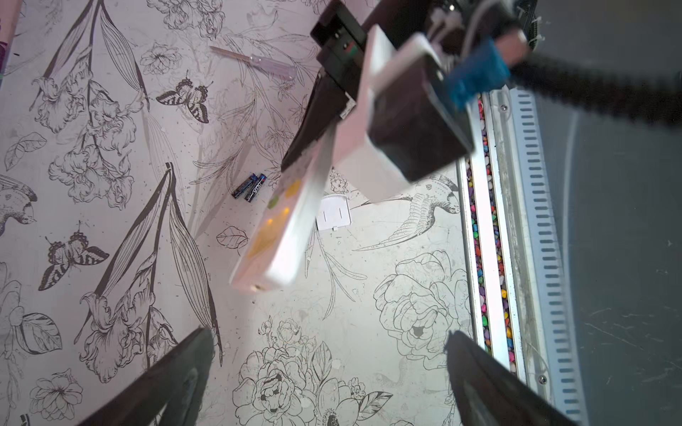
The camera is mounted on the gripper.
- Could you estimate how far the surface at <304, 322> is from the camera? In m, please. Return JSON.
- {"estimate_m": 0.318}
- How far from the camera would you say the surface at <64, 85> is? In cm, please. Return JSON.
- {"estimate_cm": 37.6}
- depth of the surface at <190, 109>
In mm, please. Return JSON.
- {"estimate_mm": 369}
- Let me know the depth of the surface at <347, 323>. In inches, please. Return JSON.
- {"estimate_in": 12.5}
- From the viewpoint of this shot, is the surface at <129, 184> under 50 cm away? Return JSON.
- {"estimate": true}
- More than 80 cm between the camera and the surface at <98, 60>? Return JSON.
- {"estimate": false}
